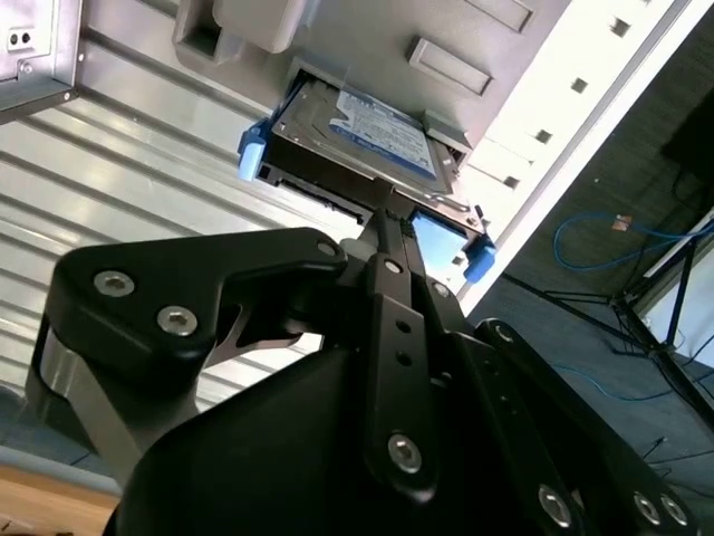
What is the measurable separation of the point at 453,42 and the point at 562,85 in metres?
0.085

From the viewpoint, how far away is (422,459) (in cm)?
6.5

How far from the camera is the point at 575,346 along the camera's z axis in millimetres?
1466

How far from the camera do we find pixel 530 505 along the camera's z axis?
63 mm

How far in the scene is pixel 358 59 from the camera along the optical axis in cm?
29.1

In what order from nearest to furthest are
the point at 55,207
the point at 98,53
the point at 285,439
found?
1. the point at 285,439
2. the point at 98,53
3. the point at 55,207

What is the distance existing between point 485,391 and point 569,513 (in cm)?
2.4

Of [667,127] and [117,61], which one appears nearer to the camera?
[117,61]

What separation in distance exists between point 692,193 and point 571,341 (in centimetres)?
55.7

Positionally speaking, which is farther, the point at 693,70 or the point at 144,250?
the point at 693,70

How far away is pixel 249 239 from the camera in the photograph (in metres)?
0.104

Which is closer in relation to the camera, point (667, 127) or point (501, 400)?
point (501, 400)

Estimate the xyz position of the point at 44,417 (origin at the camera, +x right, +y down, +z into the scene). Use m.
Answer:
(-0.061, 0.030, 0.085)

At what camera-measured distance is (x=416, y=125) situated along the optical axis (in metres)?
0.292

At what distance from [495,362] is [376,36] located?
0.832 feet

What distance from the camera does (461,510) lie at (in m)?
0.067

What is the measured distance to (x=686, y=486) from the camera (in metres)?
1.846

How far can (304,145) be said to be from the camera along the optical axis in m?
0.176

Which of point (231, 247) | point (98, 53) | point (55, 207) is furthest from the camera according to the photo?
point (55, 207)

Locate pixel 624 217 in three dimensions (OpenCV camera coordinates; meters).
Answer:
(0.749, -0.135, 1.222)

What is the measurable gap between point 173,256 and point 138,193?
311 mm

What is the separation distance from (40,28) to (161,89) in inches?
2.91

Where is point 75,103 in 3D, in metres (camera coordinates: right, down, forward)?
(-0.207, -0.120, 0.322)
